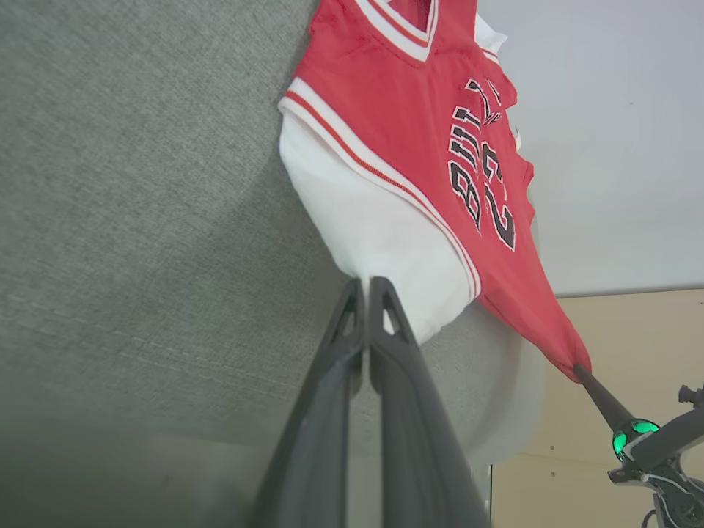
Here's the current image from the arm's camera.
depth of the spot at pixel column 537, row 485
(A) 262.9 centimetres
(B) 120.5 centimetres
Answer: (B) 120.5 centimetres
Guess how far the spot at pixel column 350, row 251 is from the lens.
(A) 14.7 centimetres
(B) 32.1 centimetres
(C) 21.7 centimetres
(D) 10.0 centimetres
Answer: (A) 14.7 centimetres
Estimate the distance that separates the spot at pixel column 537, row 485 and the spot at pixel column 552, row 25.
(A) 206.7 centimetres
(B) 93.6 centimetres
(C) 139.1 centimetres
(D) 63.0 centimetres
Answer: (C) 139.1 centimetres
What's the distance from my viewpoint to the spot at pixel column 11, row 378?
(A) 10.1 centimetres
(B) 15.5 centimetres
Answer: (A) 10.1 centimetres
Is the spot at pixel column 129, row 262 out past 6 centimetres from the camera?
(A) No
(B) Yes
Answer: (B) Yes
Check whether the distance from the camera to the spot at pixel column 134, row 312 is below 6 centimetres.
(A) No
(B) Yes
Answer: (A) No
